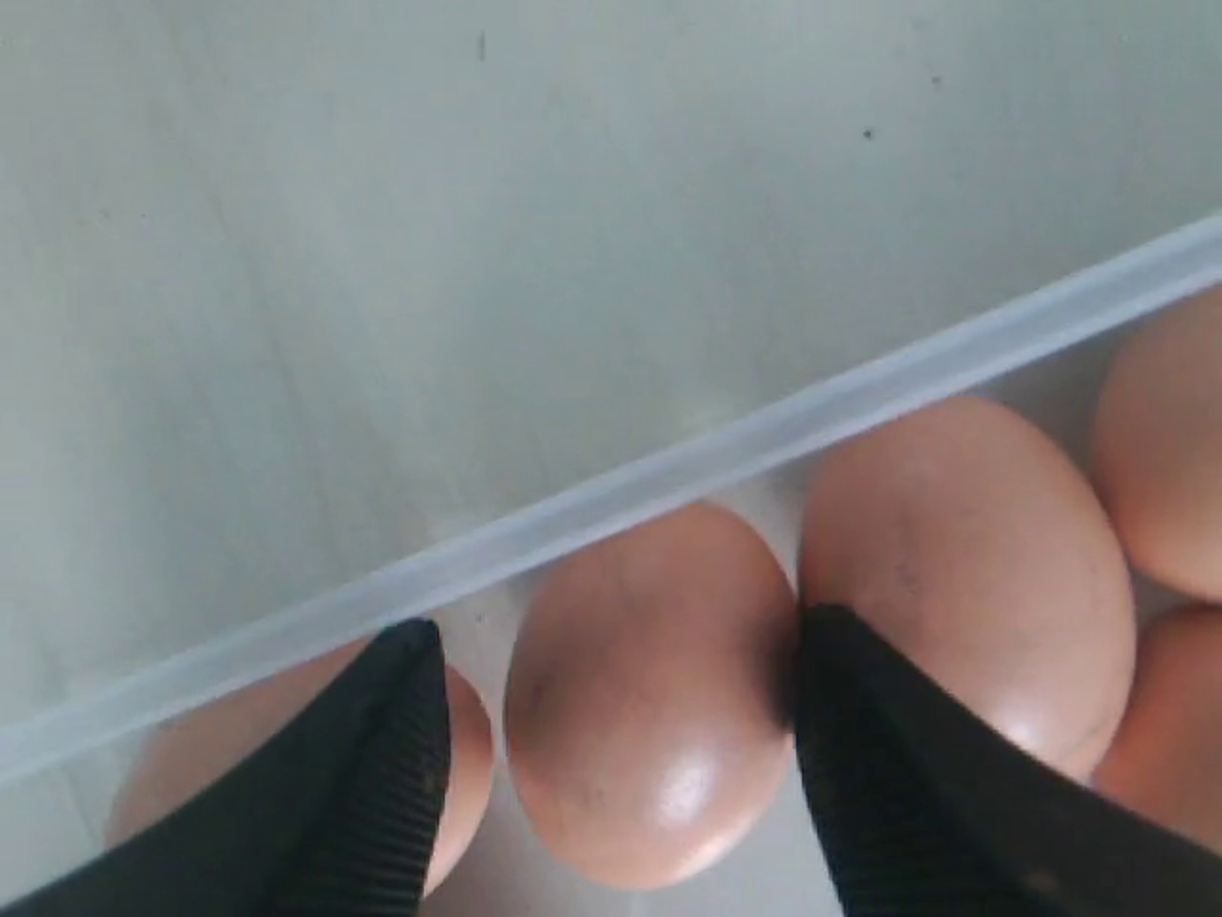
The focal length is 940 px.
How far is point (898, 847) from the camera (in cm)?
8.5
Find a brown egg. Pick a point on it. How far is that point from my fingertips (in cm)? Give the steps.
Where the fingertips would meet: pixel (620, 685), depth ≈ 12.0 cm
Brown egg: pixel (646, 725), depth ≈ 11.7 cm
Ahead = object depth − fingertip depth = 11.7 − 12.0 = -0.3 cm
Right of the fingertips ≈ 0.3 cm
Down from the fingertips ≈ 0.4 cm
Total distance = √(ahead² + right² + down²) = √((-0.3)² + 0.3² + 0.4²) = 0.6 cm
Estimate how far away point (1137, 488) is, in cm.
12.1
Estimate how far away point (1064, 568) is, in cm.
11.4
